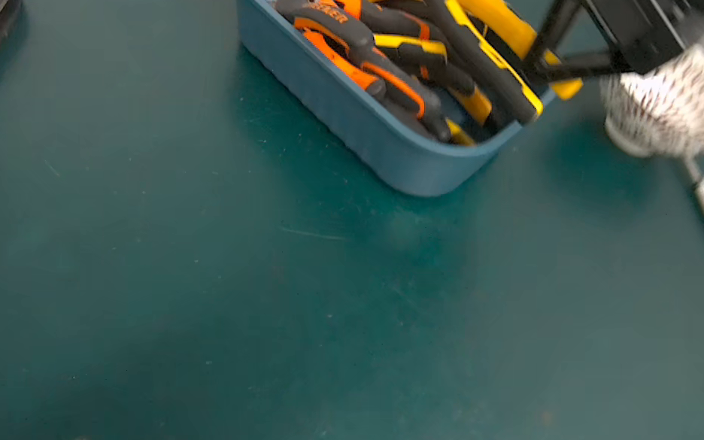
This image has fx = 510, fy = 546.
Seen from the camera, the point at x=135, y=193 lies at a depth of 31.2 cm.
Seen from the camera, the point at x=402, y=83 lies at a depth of 31.5 cm.
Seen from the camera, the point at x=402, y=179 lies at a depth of 33.7 cm.
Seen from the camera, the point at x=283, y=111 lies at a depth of 37.4 cm.
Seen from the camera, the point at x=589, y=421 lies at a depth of 30.2 cm.
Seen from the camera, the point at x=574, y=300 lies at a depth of 34.3 cm.
